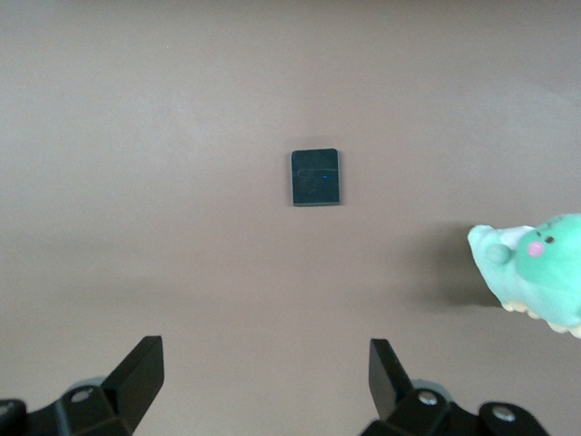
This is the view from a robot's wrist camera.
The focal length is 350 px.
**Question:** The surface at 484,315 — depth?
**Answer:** about 54.6 centimeters

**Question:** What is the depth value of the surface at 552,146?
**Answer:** about 50.6 centimeters

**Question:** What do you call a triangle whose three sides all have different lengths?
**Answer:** a scalene triangle

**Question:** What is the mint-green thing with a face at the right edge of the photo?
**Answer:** a plush toy

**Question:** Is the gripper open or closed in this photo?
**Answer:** open

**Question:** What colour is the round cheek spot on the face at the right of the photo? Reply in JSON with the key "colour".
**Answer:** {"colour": "pink"}

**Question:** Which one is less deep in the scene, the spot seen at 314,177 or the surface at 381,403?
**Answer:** the surface at 381,403

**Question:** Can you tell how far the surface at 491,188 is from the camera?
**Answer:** about 52.1 centimeters

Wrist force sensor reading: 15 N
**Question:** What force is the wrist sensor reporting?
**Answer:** The wrist sensor is reporting a force of 15 N.

